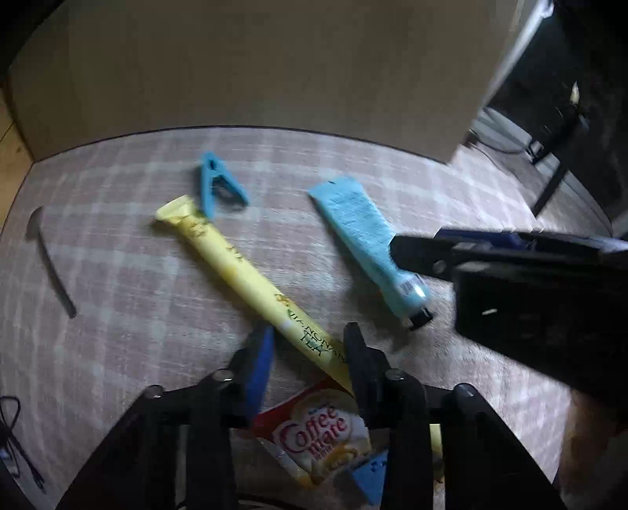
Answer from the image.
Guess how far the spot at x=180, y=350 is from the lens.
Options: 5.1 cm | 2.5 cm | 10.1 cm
10.1 cm
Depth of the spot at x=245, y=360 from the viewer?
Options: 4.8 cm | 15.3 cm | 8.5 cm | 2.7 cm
8.5 cm
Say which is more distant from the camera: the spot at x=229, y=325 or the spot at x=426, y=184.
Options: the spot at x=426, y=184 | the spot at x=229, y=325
the spot at x=426, y=184
